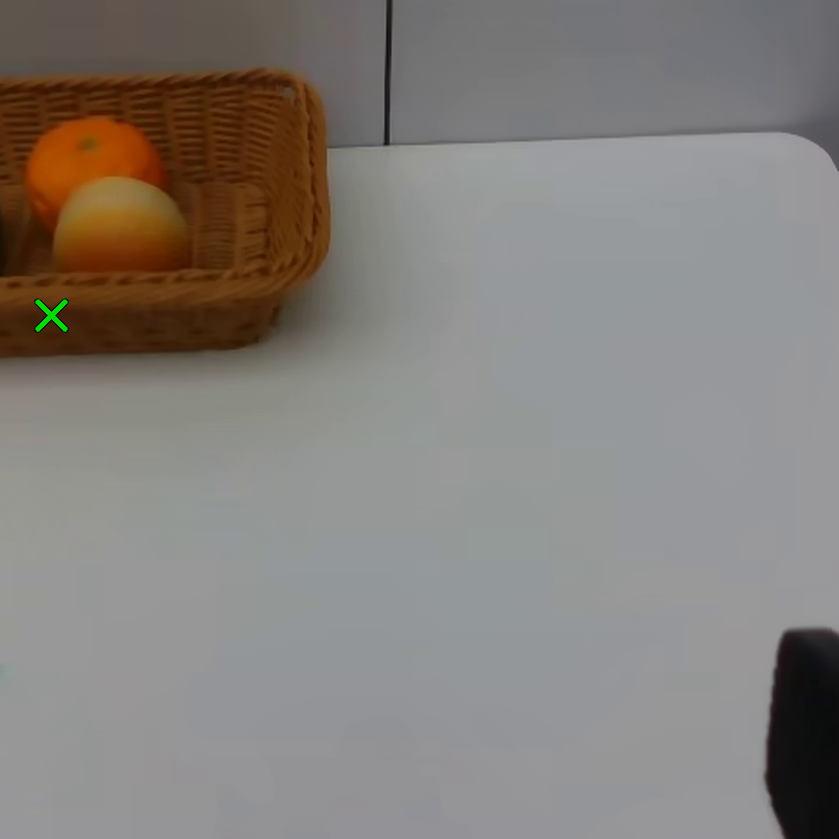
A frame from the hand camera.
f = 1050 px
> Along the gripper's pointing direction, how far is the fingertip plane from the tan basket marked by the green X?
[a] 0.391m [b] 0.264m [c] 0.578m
a
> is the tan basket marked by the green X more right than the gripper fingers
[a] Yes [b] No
b
